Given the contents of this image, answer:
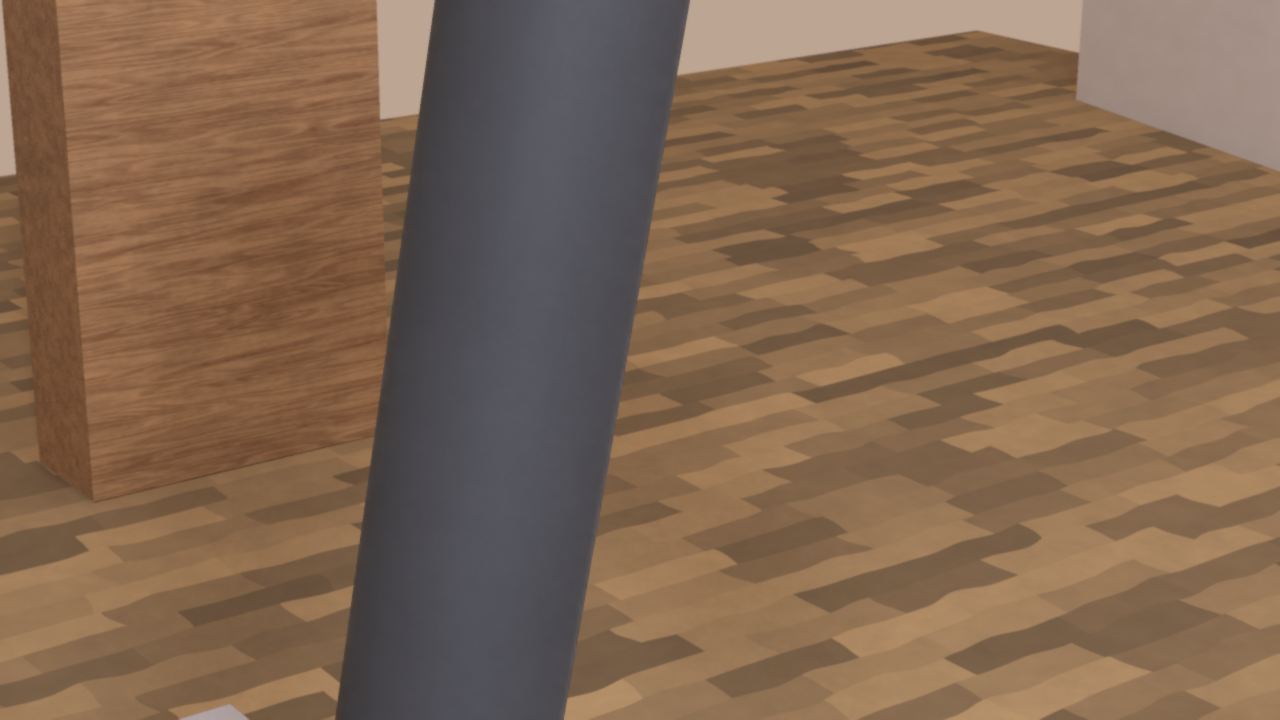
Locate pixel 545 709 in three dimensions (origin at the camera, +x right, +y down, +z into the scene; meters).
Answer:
(-0.028, 0.102, 0.678)

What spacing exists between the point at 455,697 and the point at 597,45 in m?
0.192

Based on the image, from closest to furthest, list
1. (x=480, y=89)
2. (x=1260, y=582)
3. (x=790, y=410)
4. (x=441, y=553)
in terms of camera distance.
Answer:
(x=480, y=89), (x=441, y=553), (x=1260, y=582), (x=790, y=410)

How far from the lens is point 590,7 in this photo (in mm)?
595

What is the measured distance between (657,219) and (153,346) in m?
1.640

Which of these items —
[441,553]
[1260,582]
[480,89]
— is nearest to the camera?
[480,89]

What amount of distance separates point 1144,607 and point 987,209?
6.363ft

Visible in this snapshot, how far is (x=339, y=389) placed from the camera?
3459 millimetres

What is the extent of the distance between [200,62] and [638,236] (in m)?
2.643

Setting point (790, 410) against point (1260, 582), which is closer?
point (1260, 582)

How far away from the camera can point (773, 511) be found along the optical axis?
128.09 inches

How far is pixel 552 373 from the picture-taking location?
631 millimetres

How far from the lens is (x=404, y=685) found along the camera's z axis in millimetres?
663

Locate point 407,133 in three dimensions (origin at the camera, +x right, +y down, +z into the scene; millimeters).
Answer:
(-540, -526, 5401)

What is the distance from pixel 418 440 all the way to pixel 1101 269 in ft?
12.689

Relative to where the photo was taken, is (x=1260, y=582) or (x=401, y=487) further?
(x=1260, y=582)

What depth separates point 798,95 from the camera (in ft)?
19.088

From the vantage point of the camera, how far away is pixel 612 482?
335.3cm

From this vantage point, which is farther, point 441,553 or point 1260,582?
point 1260,582

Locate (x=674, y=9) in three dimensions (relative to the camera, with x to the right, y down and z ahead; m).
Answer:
(0.009, -0.092, 0.612)

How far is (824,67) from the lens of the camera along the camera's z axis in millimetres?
6146

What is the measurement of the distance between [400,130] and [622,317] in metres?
4.848

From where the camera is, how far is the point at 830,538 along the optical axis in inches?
124.58
